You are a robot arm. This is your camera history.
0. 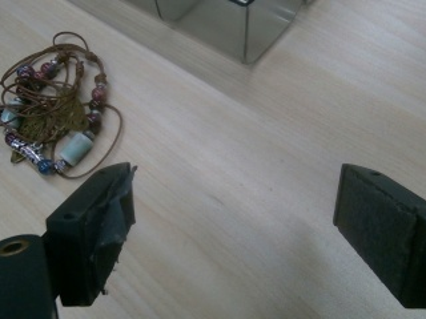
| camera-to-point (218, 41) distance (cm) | 16.8 |
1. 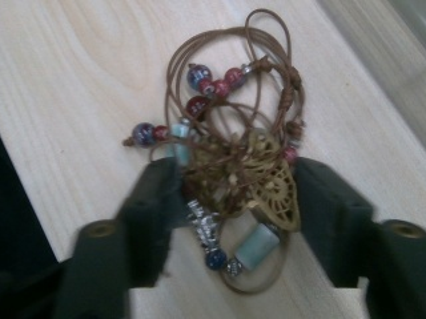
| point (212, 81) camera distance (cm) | 11.4 |
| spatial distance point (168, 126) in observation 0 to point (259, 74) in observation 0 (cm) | 5.9 |
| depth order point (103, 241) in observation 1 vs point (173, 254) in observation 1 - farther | point (173, 254) in observation 1 |
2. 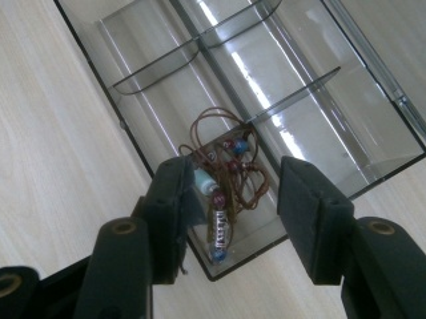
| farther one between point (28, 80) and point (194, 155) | point (28, 80) |
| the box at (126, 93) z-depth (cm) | 18.9 |
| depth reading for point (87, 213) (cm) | 18.9 |
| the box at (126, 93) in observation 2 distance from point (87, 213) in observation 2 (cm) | 8.3 |
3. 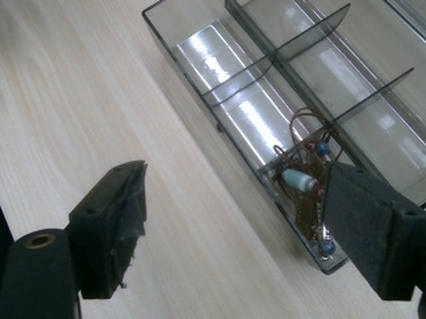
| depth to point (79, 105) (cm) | 21.8 |
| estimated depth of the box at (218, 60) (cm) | 21.7 |
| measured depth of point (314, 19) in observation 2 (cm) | 19.5 |
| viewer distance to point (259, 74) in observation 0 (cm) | 16.2 |
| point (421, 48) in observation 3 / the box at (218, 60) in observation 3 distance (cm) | 14.4 |
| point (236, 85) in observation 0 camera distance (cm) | 16.0 |
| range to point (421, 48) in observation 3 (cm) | 20.7 |
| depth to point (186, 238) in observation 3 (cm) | 18.9 |
